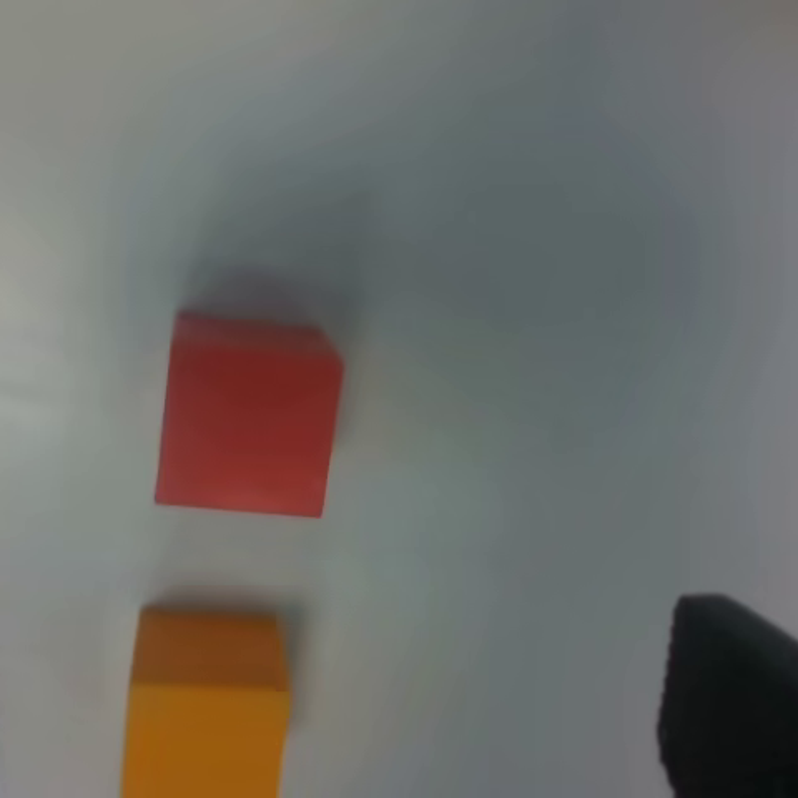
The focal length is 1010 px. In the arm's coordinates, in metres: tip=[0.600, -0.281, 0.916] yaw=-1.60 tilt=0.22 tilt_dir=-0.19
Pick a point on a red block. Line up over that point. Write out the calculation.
Red block: pixel (248, 413)
Going straight down, the gripper lands at: (254, 435)
Error right in the picture ≈ -0.002 m
Error up in the picture ≈ 0.005 m
Picture right, in the arm's axes = (cos(yaw), sin(yaw)) = (cos(-1.60), sin(-1.60)) = (-0.029, -1.000)
Picture up, in the arm's axes = (-sin(yaw), cos(yaw)) = (1.000, -0.029)
Move = error right × picture right + error up × picture up = -0.002 × (-0.029, -1.000) + 0.005 × (1.000, -0.029) = (0.005, 0.002) m
New position = tip + move = (0.600, -0.281) + (0.005, 0.002) = (0.605, -0.279) m
Length of the move = √(0.005² + 0.002²) = 0.005 m
Lined up already (within 0.02 m)? 0.005 < 0.02, so yes
